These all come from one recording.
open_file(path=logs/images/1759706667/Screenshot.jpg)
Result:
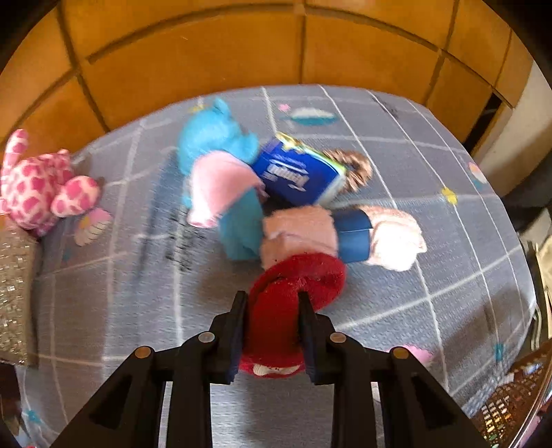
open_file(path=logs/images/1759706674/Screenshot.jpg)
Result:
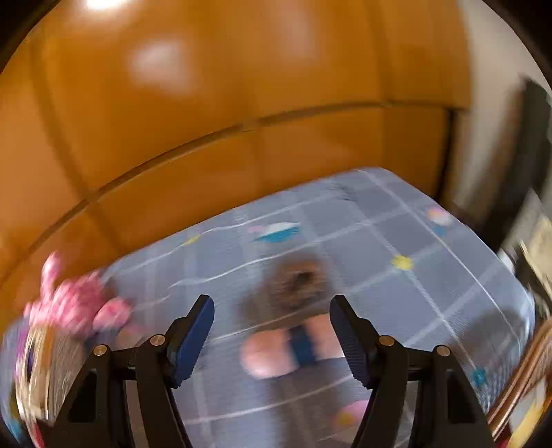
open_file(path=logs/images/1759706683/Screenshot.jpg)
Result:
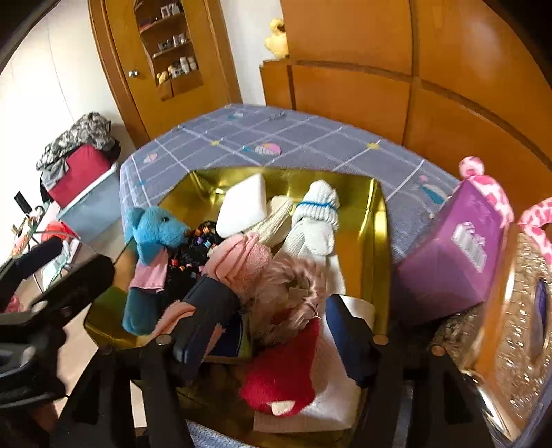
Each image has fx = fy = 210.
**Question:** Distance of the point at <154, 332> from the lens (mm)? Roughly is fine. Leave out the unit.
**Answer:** 122

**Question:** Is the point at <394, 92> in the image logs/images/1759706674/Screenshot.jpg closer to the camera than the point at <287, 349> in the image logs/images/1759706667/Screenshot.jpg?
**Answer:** No

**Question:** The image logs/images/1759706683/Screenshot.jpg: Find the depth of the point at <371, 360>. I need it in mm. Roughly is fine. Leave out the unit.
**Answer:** 66

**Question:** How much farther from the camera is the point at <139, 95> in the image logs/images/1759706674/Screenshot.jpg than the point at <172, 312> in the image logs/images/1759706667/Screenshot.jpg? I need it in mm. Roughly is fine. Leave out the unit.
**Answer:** 111

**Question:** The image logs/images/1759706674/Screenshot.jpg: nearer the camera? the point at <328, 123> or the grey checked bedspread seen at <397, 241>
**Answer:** grey checked bedspread seen at <397, 241>

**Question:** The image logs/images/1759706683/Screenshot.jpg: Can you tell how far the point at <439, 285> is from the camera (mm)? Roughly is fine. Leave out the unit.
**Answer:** 112

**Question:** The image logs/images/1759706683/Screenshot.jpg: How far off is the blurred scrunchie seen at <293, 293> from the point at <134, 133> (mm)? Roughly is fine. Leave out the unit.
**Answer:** 1817

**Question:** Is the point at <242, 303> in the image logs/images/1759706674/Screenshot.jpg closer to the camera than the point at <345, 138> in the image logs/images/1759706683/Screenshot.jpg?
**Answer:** Yes

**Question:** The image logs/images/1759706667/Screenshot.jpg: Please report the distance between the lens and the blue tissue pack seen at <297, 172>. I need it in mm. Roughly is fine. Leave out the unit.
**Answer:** 166

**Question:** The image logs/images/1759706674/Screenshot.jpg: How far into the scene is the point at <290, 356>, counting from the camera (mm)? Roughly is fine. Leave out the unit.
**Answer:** 186

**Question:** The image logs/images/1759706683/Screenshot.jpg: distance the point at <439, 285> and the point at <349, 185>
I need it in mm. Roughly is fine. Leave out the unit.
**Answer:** 167

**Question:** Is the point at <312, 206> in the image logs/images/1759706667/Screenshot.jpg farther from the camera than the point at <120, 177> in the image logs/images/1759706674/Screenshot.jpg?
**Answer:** No

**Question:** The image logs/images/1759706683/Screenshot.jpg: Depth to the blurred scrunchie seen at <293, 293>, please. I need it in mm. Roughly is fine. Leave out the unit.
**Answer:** 192

